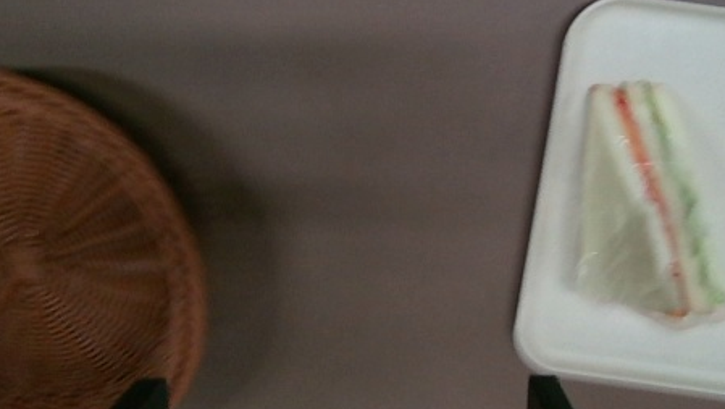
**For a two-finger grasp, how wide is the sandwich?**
0.075 m.

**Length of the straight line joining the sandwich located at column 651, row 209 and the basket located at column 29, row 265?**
0.435 m.

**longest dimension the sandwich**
0.163 m.

